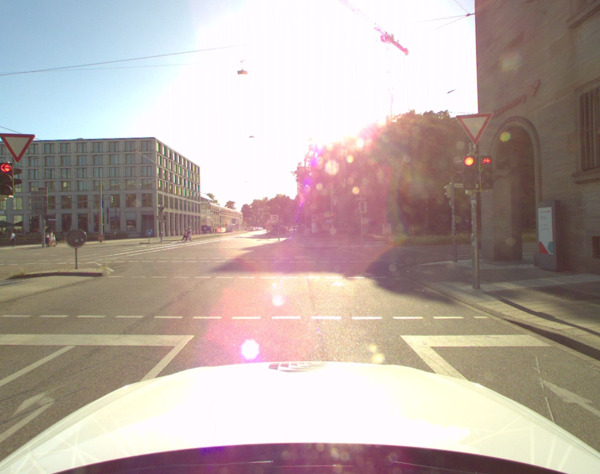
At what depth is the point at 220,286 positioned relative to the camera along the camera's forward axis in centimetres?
955

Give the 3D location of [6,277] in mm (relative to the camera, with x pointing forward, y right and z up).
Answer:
(12020, -10030, -1359)

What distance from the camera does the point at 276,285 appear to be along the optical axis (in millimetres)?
9853

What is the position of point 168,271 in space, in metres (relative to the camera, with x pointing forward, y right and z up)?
(12.95, -4.82, -1.22)

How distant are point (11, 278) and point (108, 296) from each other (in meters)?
5.80

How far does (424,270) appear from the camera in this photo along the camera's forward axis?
12.5m

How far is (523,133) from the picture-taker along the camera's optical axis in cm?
1375

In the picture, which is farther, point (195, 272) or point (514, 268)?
point (195, 272)

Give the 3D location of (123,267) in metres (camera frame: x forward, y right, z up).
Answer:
(14.20, -7.12, -1.19)

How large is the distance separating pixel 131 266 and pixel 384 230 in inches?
1466

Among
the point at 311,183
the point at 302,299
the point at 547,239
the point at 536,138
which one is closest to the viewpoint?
the point at 302,299

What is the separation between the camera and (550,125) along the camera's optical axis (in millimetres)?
10491

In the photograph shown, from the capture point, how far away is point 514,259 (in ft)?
44.9

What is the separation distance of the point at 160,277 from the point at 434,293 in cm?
810

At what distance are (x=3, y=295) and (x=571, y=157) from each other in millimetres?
14726

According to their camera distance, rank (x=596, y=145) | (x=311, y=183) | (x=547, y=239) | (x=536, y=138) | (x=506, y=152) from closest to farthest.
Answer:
(x=596, y=145) < (x=547, y=239) < (x=536, y=138) < (x=506, y=152) < (x=311, y=183)

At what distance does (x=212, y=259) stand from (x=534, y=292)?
43.8 feet

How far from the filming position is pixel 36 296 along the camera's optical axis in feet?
26.5

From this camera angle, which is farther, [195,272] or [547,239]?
[195,272]

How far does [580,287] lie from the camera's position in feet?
25.9

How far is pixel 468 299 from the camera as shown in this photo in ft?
25.3

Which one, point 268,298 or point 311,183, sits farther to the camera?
point 311,183

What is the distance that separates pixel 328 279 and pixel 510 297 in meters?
4.83
